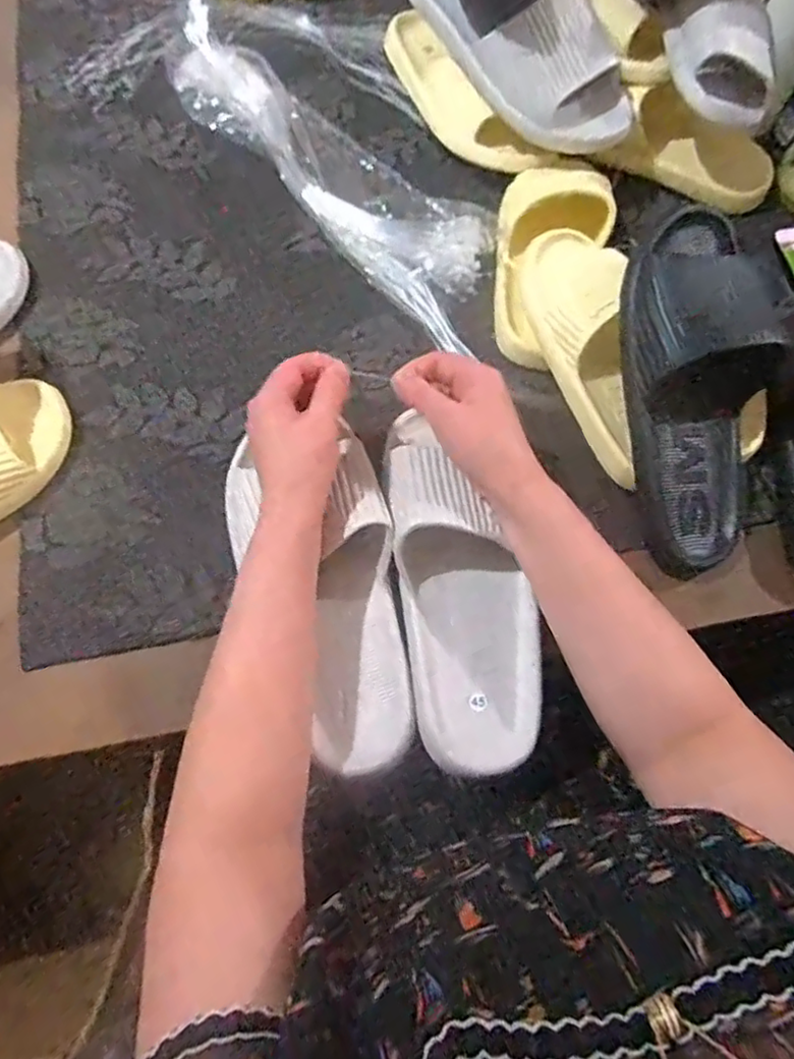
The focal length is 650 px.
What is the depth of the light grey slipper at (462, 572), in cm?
48.0
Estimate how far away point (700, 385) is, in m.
0.482
